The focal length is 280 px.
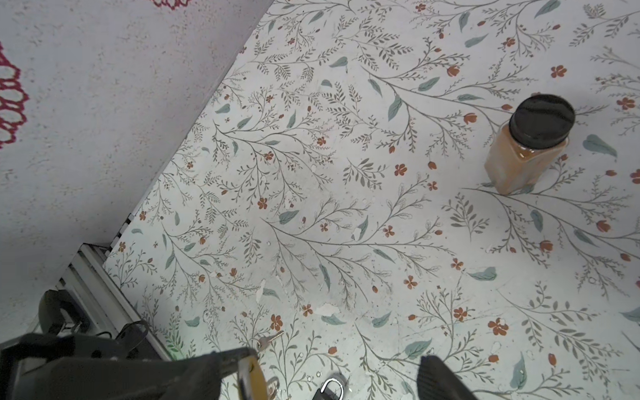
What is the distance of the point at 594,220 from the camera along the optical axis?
284mm

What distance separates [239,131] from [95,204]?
12.42 inches

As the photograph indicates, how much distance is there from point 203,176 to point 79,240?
0.940ft

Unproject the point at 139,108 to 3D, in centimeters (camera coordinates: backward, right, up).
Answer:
(-53.4, -33.9, 16.0)

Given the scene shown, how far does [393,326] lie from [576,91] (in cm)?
33.3

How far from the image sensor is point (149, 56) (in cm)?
51.5

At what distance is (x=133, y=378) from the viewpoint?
111 mm

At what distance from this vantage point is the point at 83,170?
499mm

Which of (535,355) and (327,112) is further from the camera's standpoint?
(327,112)

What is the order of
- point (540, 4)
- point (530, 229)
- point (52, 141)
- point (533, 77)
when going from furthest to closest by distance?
point (52, 141) > point (540, 4) > point (533, 77) > point (530, 229)

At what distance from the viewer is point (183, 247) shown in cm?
45.7

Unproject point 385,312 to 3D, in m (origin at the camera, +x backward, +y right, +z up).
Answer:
(-0.322, 0.077, -0.124)

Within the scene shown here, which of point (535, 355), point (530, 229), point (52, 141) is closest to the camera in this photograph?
point (535, 355)

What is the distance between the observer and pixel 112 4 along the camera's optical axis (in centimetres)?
44.9

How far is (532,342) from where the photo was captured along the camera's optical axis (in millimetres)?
268

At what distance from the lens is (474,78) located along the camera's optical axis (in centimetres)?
37.8

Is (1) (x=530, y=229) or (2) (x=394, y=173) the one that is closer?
(1) (x=530, y=229)

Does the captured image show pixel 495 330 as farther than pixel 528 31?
No

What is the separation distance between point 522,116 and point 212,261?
0.42m

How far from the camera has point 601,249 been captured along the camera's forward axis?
0.901ft

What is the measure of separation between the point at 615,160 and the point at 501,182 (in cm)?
11.6

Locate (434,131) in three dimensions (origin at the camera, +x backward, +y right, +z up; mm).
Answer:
(-374, 152, 84)

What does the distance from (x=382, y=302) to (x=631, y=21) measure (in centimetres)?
42.4
